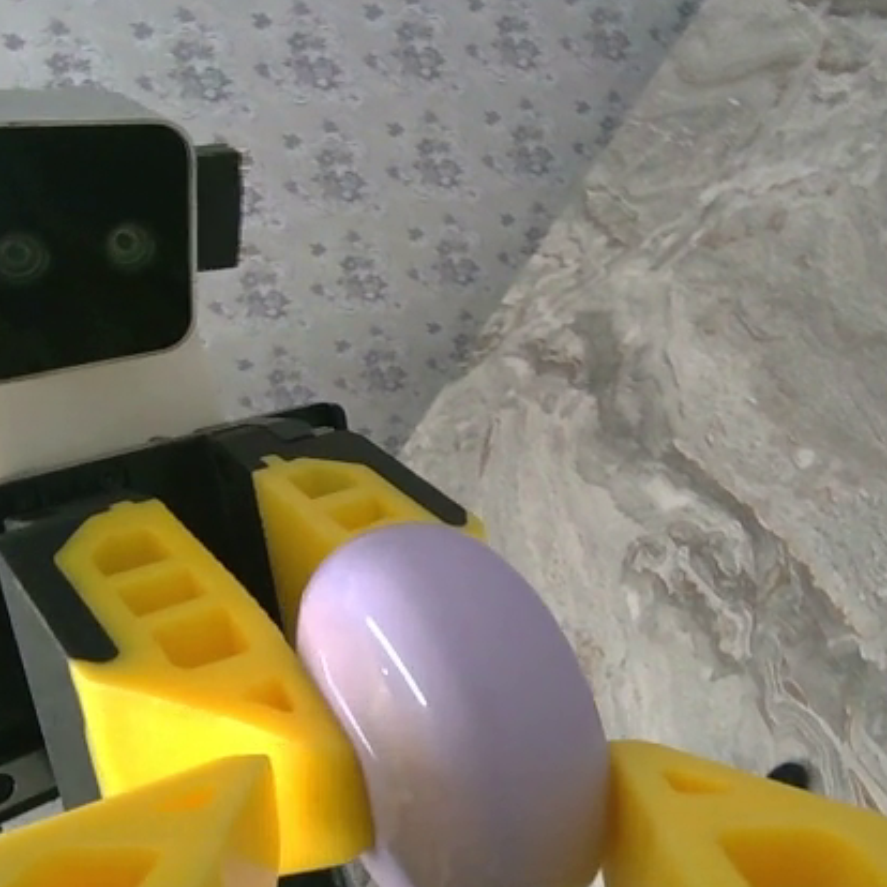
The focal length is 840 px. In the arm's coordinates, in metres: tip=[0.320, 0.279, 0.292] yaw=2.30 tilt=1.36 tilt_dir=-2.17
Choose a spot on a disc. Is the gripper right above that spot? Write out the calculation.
Disc: at (455, 727)
Where the gripper would land: (434, 786)
Gap right in the image: about 0.014 m
Gap up in the image: about -0.003 m
Image right, in the arm's axes = (cos(yaw), sin(yaw)) = (cos(2.30), sin(2.30)) = (-0.666, 0.746)
Image up, in the arm's axes = (-sin(yaw), cos(yaw)) = (-0.746, -0.666)
Move = gap right * image right + gap up * image up = 0.014 * (-0.666, 0.746) + (-0.003) * (-0.746, -0.666) = (-0.007, 0.012) m
Target = tip + move = (0.320, 0.279) + (-0.007, 0.012) = (0.313, 0.291) m
Distance to move = sqrt((-0.007)^2 + 0.012^2) = 0.014 m
Lined up (within 0.02 m)? 0.014 < 0.02, so yes
